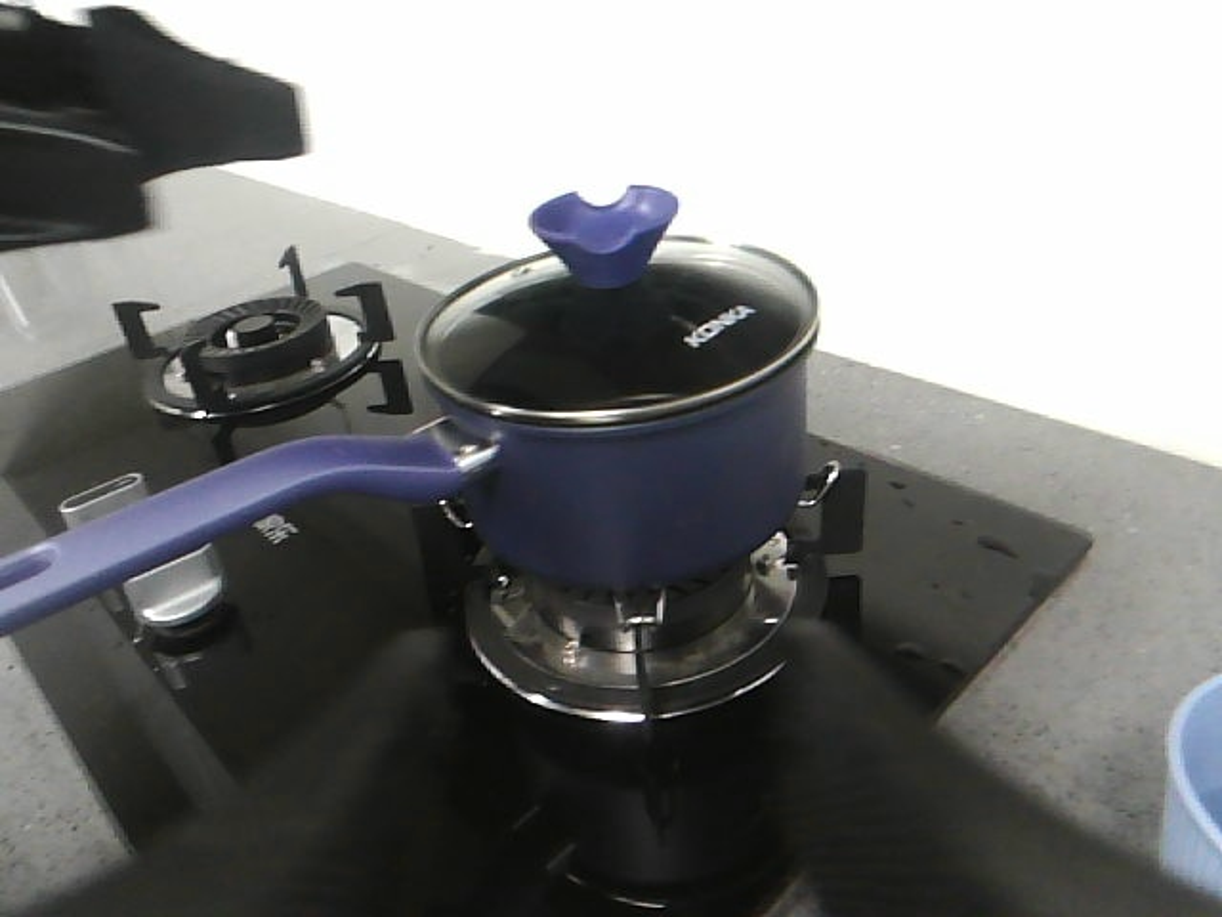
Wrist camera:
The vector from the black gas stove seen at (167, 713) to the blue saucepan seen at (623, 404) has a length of 27 cm.
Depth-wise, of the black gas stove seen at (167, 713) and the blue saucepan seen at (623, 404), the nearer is the blue saucepan.
